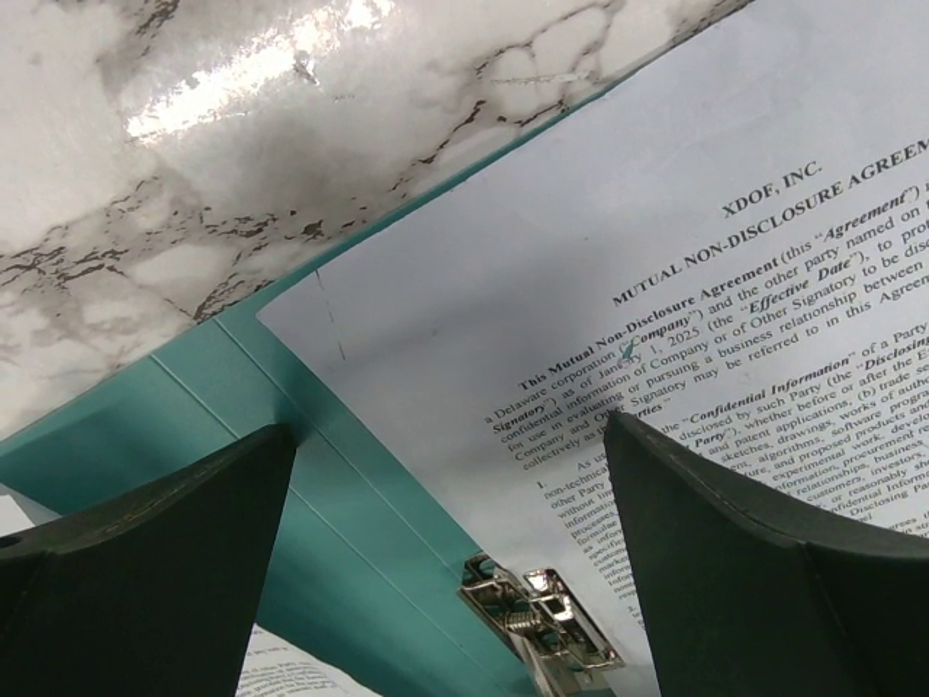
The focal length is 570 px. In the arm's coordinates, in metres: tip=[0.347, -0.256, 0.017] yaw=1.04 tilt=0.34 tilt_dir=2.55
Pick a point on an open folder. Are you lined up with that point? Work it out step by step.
Open folder: pixel (363, 508)
Where the gripper would land: (444, 424)
Offset right in the picture ≈ -0.025 m
Offset up in the picture ≈ -0.032 m
Picture right, in the arm's axes = (cos(yaw), sin(yaw)) = (cos(1.04), sin(1.04)) = (0.506, 0.862)
Picture up, in the arm's axes = (-sin(yaw), cos(yaw)) = (-0.862, 0.506)
Move = offset right × picture right + offset up × picture up = -0.025 × (0.506, 0.862) + (-0.032) × (-0.862, 0.506) = (0.015, -0.038) m
New position = tip + move = (0.347, -0.256) + (0.015, -0.038) = (0.362, -0.294) m
Length of the move = √(0.015² + (-0.038)²) = 0.041 m
Lined up (within 0.02 m)? 0.041 ≥ 0.02, so no
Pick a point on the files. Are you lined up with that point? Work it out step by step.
Files: pixel (610, 334)
Where the gripper would land: (444, 424)
Offset right in the picture ≈ 0.040 m
Offset up in the picture ≈ 0.027 m
Picture right, in the arm's axes = (cos(yaw), sin(yaw)) = (cos(1.04), sin(1.04)) = (0.506, 0.862)
Picture up, in the arm's axes = (-sin(yaw), cos(yaw)) = (-0.862, 0.506)
Move = offset right × picture right + offset up × picture up = 0.040 × (0.506, 0.862) + 0.027 × (-0.862, 0.506) = (-0.003, 0.048) m
New position = tip + move = (0.347, -0.256) + (-0.003, 0.048) = (0.344, -0.208) m
Length of the move = √((-0.003)² + 0.048²) = 0.048 m
Lined up (within 0.02 m)? 0.048 ≥ 0.02, so no
